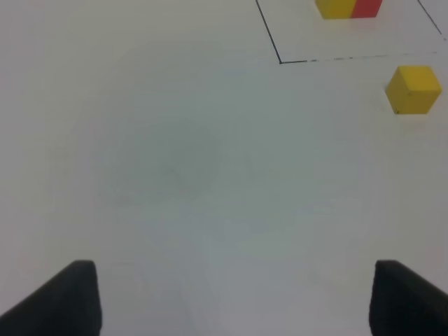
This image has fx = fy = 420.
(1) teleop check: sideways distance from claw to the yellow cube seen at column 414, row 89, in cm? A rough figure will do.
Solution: 19 right
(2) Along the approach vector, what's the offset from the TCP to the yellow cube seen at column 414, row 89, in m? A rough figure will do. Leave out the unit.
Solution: 0.34
